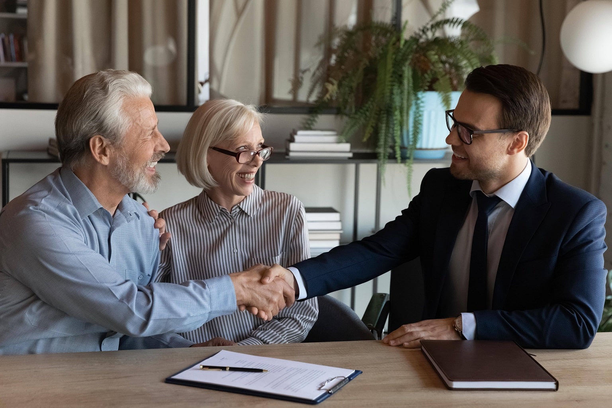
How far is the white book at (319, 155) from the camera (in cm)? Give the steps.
Opposite edges: (286, 154), (352, 155)
True size ≈ 33.5 cm
Apparent size = √((352 - 286)² + (155 - 154)²) = 66 px
Focal length ≈ 630 px
Depth = focal length · true size / apparent size = 630 · 33.5 / 66 = 319.8 cm
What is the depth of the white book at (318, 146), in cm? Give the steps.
Opposite edges: (286, 145), (350, 148)
True size ≈ 32.4 cm
Apparent size = √((350 - 286)² + (148 - 145)²) = 64 px
Depth = focal length · true size / apparent size = 630 · 32.4 / 64 = 318.9 cm
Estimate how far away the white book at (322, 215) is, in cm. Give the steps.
Opposite edges: (305, 214), (339, 214)
True size ≈ 17.5 cm
Apparent size = 339 - 305 = 34 px
Depth = focal length · true size / apparent size = 630 · 17.5 / 34 = 324.3 cm
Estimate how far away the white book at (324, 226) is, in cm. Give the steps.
Opposite edges: (307, 226), (341, 225)
True size ≈ 17.6 cm
Apparent size = √((341 - 307)² + (226 - 225)²) = 34 px
Depth = focal length · true size / apparent size = 630 · 17.6 / 34 = 326.1 cm
